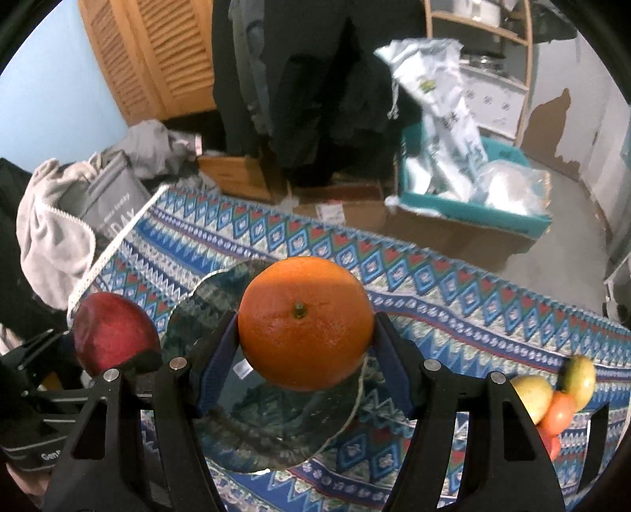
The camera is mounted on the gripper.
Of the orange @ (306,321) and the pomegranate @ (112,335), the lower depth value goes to the orange.
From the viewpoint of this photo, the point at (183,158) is 78.4cm away.
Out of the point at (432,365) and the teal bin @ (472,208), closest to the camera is the point at (432,365).
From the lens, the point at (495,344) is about 21.4cm away.
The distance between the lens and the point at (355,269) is 31.1cm.
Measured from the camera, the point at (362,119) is 49.5cm away.
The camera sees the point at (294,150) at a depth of 52.1cm.
